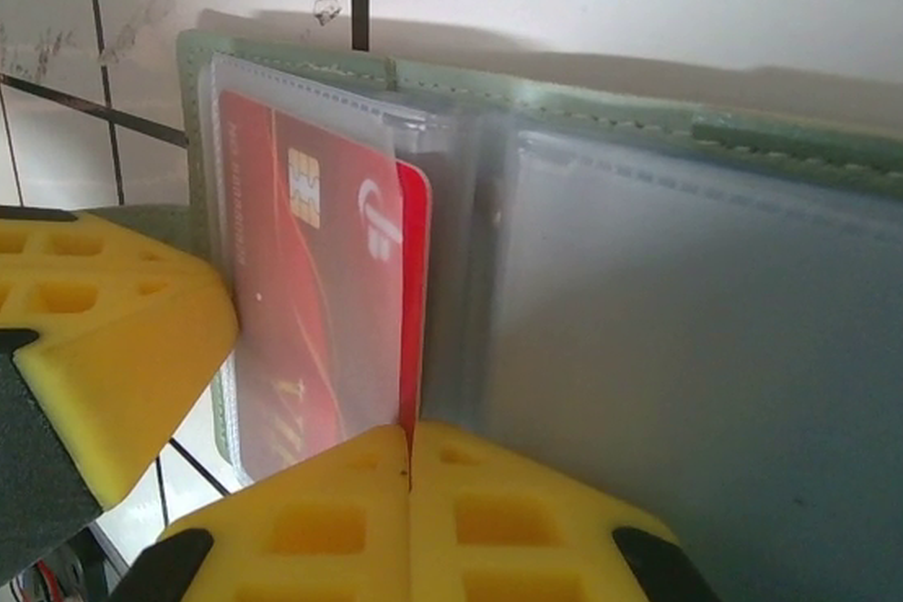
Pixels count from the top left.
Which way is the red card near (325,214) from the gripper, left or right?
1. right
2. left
2. left
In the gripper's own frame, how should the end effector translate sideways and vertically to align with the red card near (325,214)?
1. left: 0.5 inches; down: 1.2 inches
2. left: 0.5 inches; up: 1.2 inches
2. left: 0.5 inches; up: 1.2 inches
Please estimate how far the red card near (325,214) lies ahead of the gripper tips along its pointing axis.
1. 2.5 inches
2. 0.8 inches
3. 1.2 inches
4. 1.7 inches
2. 0.8 inches
